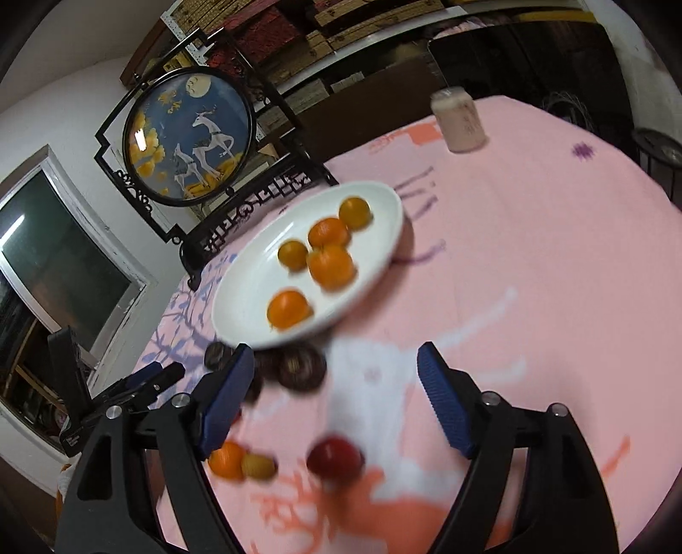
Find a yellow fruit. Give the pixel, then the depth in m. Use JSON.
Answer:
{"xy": [258, 466], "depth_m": 0.144}

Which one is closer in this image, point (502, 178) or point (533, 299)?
point (533, 299)

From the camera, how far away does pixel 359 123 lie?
99.5 centimetres

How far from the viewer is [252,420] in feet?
0.652

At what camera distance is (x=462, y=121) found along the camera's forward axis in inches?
11.06

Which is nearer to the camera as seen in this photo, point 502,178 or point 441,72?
point 502,178

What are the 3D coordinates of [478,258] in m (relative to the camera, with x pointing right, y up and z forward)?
(0.113, 0.016, 0.189)

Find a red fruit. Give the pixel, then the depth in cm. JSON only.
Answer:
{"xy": [335, 460], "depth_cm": 11.9}

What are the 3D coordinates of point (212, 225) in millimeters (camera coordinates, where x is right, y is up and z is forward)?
(-280, 120, 535)

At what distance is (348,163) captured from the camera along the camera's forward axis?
532 mm

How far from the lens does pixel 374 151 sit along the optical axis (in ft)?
1.643

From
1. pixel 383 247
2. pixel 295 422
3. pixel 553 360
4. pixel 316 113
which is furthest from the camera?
pixel 316 113

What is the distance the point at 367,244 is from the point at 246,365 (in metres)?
0.199

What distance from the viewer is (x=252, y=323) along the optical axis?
11.11 inches

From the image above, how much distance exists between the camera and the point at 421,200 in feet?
0.936

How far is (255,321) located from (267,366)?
93 millimetres

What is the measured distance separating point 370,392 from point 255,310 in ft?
0.609

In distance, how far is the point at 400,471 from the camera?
4.56 inches

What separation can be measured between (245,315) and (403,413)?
222mm
